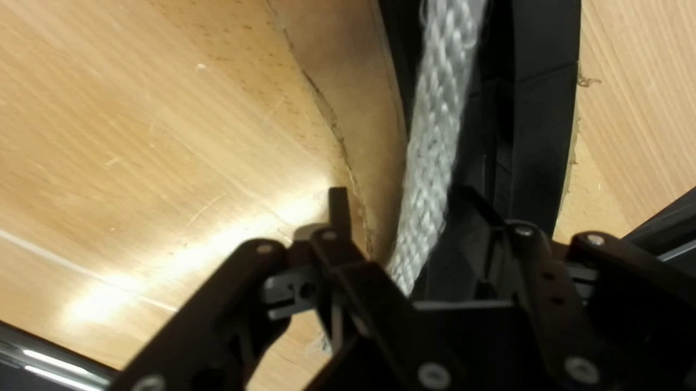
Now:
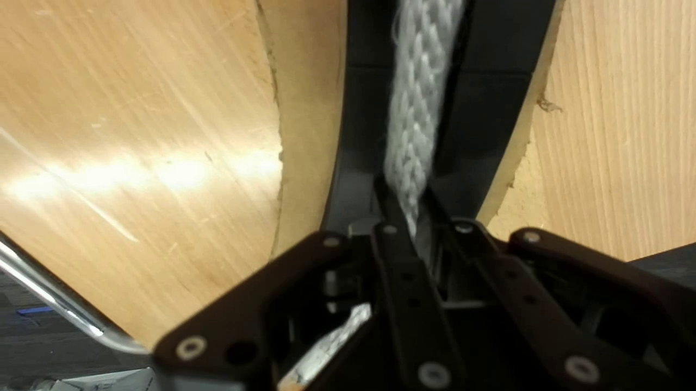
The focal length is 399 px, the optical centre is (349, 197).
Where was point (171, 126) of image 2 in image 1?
[242, 218]
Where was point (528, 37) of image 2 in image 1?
[565, 34]
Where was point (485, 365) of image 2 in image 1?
on the gripper
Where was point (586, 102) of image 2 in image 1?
[604, 63]
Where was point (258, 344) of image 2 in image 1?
on the gripper
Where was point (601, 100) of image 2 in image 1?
[616, 56]
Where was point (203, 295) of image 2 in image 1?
[307, 362]
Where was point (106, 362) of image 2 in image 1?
out of view
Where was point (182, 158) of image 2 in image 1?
hidden
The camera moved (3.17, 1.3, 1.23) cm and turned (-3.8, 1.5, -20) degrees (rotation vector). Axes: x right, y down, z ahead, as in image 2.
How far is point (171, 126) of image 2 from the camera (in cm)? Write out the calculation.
Match in image 1: (242, 218)
Lens distortion: small
Corrected for the turn = (242, 218) rotated by (3.8, -1.5, 20) degrees = (235, 152)
Parallax in x = 235 - 171 = 64 px
Pixels from centre = 235 - 349 = -114 px
Depth = (focal length × move right - pixels from centre × move ahead) / parallax = (399 × 3.17 - (-114) × 1.23) / 64 = (1264.83 - (-140.22)) / 64 = 1405.05 / 64 = 22.0 cm
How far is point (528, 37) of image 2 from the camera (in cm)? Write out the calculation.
Match in image 1: (565, 34)
Lens distortion: small
Corrected for the turn = (565, 34) rotated by (3.8, -1.5, 20) degrees = (604, 89)
Parallax in x = 604 - 528 = 76 px
Pixels from centre = 604 - 349 = 255 px
Depth = (focal length × move right - pixels from centre × move ahead) / parallax = (399 × 3.17 - 255 × 1.23) / 76 = (1264.83 - 313.65) / 76 = 951.18 / 76 = 12.5 cm
